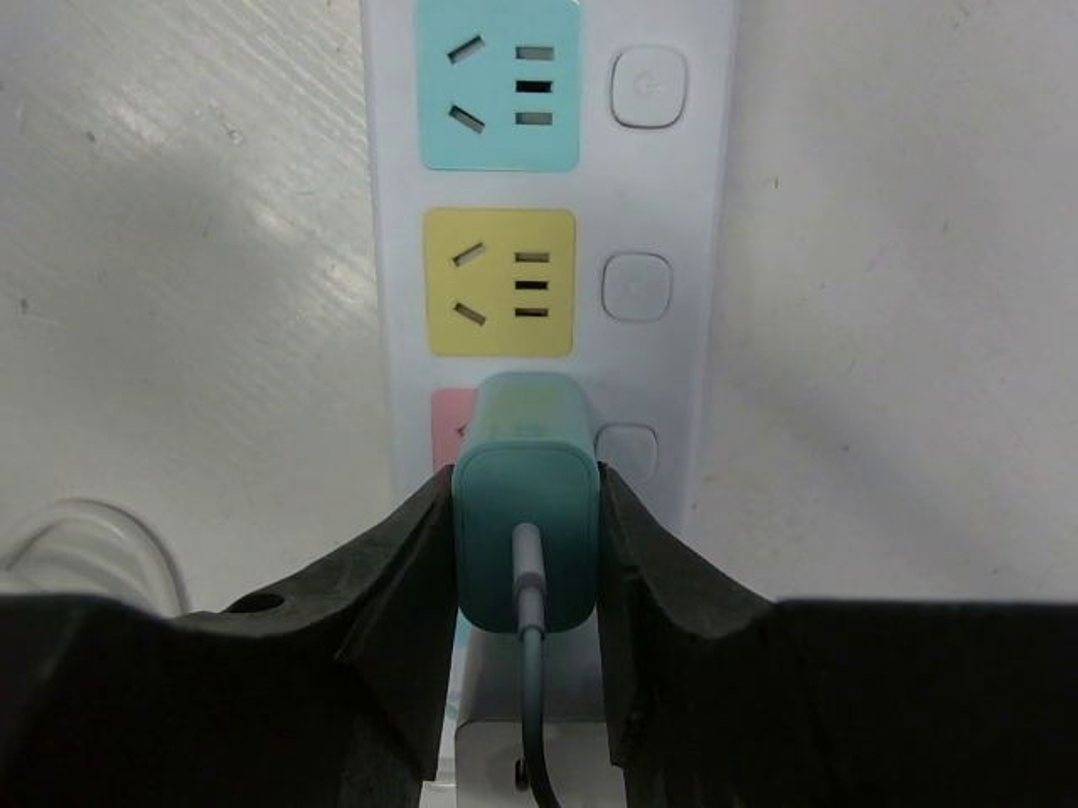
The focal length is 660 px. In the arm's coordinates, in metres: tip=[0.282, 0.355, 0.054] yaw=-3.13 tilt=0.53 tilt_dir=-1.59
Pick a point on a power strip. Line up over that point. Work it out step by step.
Power strip: at (548, 133)
Going straight down, the gripper lands at: (529, 482)
Error right in the image ≈ 0.004 m
Error up in the image ≈ 0.073 m
Image right, in the arm's axes = (cos(yaw), sin(yaw)) = (cos(-3.13), sin(-3.13)) = (-1.000, -0.012)
Image up, in the arm's axes = (-sin(yaw), cos(yaw)) = (0.012, -1.000)
Move = error right * image right + error up * image up = 0.004 * (-1.000, -0.012) + 0.073 * (0.012, -1.000) = (-0.003, -0.073) m
Goal = tip + move = (0.282, 0.355) + (-0.003, -0.073) = (0.279, 0.282) m
Length of the move = sqrt((-0.003)^2 + (-0.073)^2) = 0.073 m
Lined up to begin with (within 0.02 m)? 0.073 >= 0.02, so no
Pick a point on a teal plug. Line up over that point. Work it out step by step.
Teal plug: at (526, 467)
Going straight down, the gripper lands at: (529, 482)
Error right in the image ≈ 0.000 m
Error up in the image ≈ 0.014 m
Image right, in the arm's axes = (cos(yaw), sin(yaw)) = (cos(-3.13), sin(-3.13)) = (-1.000, -0.012)
Image up, in the arm's axes = (-sin(yaw), cos(yaw)) = (0.012, -1.000)
Move = error right * image right + error up * image up = 0.000 * (-1.000, -0.012) + 0.014 * (0.012, -1.000) = (0.000, -0.014) m
Goal = tip + move = (0.282, 0.355) + (0.000, -0.014) = (0.282, 0.341) m
Length of the move = sqrt(0.000^2 + (-0.014)^2) = 0.014 m
Lined up to begin with (within 0.02 m)? 0.014 < 0.02, so yes
